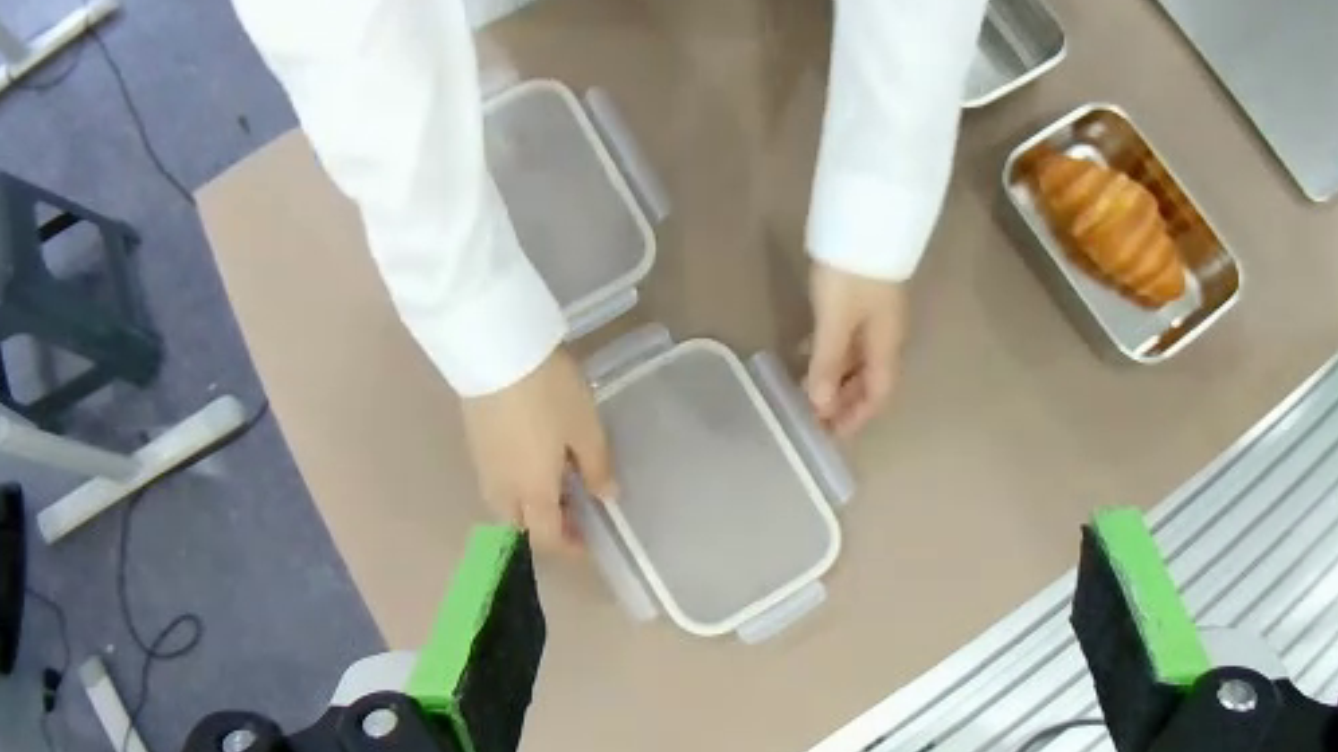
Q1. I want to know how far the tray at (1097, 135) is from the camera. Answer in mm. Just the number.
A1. 731

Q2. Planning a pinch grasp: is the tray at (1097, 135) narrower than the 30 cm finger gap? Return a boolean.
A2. true

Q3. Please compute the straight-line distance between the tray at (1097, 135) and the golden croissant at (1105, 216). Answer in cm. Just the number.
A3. 7.3

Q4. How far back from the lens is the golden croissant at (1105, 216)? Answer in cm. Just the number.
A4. 69.7

